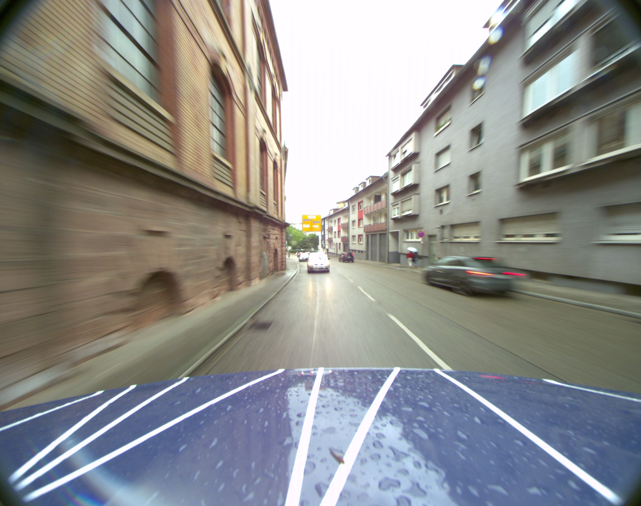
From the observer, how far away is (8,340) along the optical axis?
6.99ft

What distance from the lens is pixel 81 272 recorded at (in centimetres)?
295

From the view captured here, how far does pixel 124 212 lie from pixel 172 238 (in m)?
1.19

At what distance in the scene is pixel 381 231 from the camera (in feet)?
97.0

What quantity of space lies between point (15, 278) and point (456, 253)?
17.7 metres

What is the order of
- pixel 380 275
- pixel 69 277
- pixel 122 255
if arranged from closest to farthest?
pixel 69 277 → pixel 122 255 → pixel 380 275

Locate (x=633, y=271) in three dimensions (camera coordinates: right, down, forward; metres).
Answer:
(9.15, 0.46, 6.60)

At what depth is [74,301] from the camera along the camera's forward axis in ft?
9.43

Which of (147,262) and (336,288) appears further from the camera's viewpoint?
(336,288)

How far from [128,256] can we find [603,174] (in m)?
13.0

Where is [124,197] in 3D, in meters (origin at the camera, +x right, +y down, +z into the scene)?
(-3.17, -0.93, 3.60)

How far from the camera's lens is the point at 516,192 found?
10514mm

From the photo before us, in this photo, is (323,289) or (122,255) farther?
(323,289)

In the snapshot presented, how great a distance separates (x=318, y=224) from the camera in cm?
4066

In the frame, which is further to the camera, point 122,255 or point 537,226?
point 537,226

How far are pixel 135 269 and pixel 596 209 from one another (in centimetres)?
1293

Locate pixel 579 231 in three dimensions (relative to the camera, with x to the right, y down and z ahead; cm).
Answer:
(915, -86, 800)

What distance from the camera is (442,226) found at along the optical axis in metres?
16.8

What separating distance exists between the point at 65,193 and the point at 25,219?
2.31 ft

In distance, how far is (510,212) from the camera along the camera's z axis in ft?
35.8

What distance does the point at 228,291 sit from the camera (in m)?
8.24

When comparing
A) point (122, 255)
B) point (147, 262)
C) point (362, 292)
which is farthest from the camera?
point (362, 292)

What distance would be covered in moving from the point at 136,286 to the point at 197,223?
240cm
